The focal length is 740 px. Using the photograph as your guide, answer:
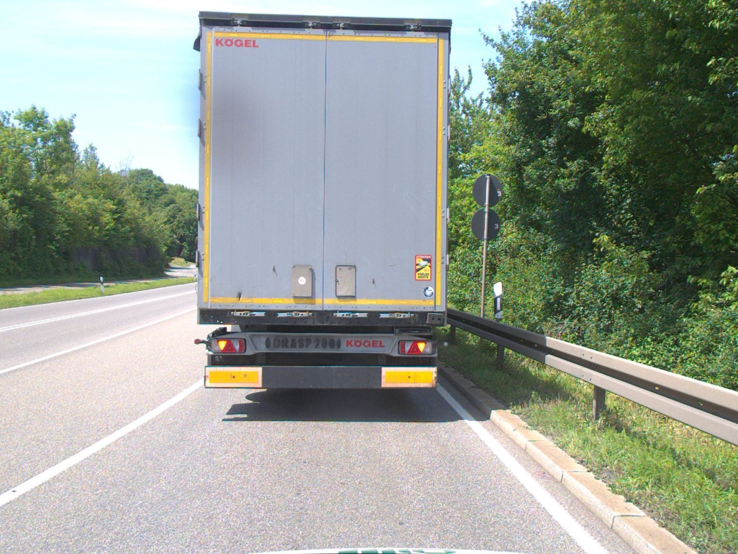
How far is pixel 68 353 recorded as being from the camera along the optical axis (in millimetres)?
13190

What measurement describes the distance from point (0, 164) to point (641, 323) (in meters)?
50.0

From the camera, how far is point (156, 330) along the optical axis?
1864cm

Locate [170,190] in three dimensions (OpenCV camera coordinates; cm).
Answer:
(-200, -83, 747)

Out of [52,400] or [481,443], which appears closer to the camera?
[481,443]

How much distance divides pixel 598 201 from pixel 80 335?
11.6 m

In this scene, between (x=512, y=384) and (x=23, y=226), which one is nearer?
(x=512, y=384)

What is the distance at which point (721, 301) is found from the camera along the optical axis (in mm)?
11537

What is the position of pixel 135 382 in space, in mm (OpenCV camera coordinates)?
(-3186, 1372, 10136)

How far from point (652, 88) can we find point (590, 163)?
236cm

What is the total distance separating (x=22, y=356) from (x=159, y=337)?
4005mm

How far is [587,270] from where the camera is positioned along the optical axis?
48.7 feet

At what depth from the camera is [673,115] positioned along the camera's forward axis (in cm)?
1110

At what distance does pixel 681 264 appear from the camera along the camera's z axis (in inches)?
455

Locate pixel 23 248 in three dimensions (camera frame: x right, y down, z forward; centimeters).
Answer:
(-2622, -205, 5620)

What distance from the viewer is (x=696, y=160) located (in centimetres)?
1200

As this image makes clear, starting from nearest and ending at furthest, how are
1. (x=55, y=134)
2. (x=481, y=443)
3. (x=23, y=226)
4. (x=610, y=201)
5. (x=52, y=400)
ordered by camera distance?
(x=481, y=443) → (x=52, y=400) → (x=610, y=201) → (x=23, y=226) → (x=55, y=134)

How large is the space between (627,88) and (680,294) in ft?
10.4

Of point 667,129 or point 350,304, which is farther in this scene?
point 667,129

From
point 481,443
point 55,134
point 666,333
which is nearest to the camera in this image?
point 481,443

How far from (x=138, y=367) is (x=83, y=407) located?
11.2ft

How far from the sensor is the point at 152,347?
579 inches

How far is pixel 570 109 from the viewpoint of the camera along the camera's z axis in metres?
13.8
